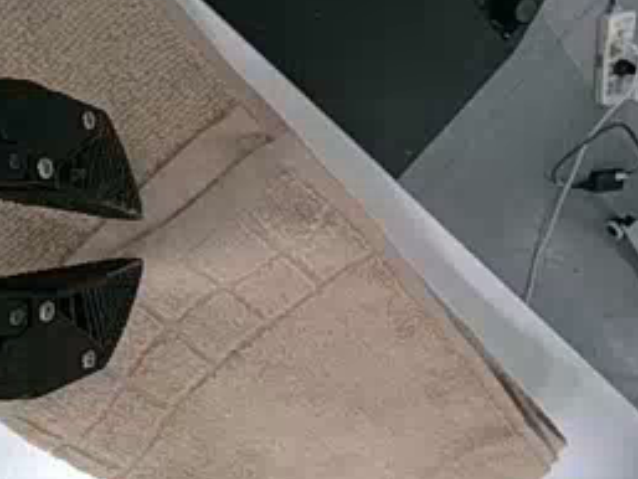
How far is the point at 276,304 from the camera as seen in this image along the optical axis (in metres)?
0.250

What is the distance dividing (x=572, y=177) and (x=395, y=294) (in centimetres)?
122.0

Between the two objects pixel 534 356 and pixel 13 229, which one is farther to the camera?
pixel 534 356

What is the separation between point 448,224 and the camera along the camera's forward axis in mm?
1282

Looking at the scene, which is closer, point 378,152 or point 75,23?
point 75,23

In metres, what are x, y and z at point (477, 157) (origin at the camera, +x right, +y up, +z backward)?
(0.364, 0.188, -1.230)

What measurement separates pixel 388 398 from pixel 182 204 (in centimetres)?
15.9

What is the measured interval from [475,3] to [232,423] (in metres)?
0.663

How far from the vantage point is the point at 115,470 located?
255mm

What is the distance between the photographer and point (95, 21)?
0.187 m

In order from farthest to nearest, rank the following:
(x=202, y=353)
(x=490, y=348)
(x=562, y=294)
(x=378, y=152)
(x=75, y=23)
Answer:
1. (x=562, y=294)
2. (x=378, y=152)
3. (x=490, y=348)
4. (x=202, y=353)
5. (x=75, y=23)

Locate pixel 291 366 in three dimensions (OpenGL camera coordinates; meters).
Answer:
(-0.014, -0.063, -0.269)

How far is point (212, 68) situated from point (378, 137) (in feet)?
1.875

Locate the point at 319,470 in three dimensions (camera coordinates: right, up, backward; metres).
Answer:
(0.000, -0.132, -0.309)

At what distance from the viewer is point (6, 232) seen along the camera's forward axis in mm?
205

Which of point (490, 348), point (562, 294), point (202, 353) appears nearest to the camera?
point (202, 353)

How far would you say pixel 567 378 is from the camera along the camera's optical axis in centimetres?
35.7

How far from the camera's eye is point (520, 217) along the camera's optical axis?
1.339 meters

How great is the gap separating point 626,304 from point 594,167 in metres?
0.511

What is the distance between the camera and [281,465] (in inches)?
11.68

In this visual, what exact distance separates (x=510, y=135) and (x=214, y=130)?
1141 millimetres

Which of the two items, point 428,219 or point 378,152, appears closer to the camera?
point 428,219

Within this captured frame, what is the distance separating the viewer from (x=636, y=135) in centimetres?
134.2
